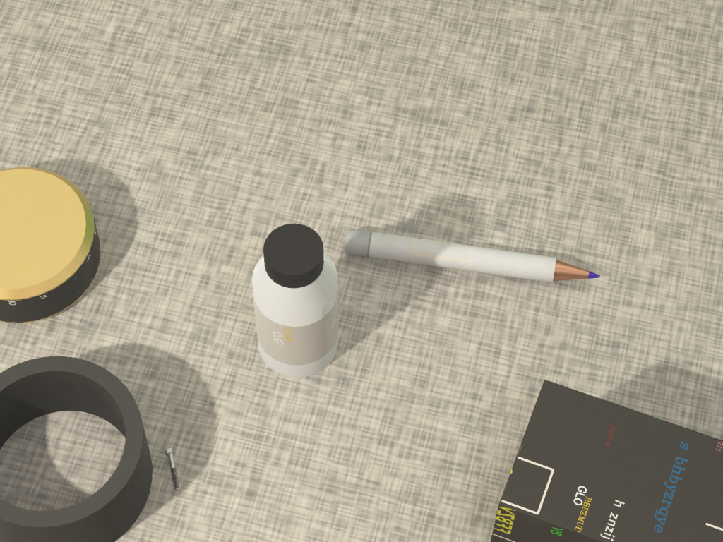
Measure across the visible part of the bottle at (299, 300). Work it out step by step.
Actual span ~ 4.3 cm
Edges: (253, 300), (337, 300)
Span in pixels = 337 - 253 = 84 px
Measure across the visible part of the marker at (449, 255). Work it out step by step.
Actual span ~ 14.3 cm
Edges: (345, 241), (599, 276)
Span in pixels = sqrt((599 - 345)**2 + (276 - 241)**2) = 256 px
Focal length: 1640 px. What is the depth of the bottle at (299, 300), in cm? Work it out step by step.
Depth = focal length * actual span / span in pixels = 1640 * 4.3 / 84 = 84.0 cm
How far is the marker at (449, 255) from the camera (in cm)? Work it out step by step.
Depth = focal length * actual span / span in pixels = 1640 * 14.3 / 256 = 91.6 cm
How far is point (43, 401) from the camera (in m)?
0.863
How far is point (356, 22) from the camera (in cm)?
101.0
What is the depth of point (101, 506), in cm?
79.9
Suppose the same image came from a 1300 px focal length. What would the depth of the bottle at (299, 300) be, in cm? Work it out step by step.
Depth = focal length * actual span / span in pixels = 1300 * 4.3 / 84 = 66.5 cm
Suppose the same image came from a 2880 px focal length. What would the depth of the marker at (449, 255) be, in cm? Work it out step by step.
Depth = focal length * actual span / span in pixels = 2880 * 14.3 / 256 = 160.9 cm
